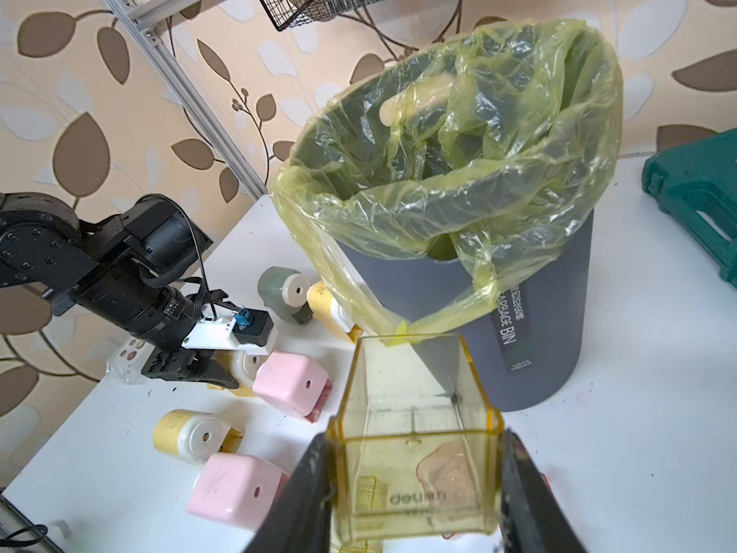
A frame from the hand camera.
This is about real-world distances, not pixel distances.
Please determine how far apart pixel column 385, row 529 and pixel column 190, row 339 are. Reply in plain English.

The distance is about 40.2cm.

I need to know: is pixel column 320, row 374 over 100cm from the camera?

No.

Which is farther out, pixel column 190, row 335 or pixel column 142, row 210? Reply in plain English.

Pixel column 190, row 335 is the more distant one.

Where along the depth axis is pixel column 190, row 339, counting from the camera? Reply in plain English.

It's roughly 42.9cm from the lens.

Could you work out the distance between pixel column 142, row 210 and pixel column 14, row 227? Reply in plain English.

Estimated: 8.4cm.

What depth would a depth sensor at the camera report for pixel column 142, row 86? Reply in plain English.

I'd estimate 80.1cm.

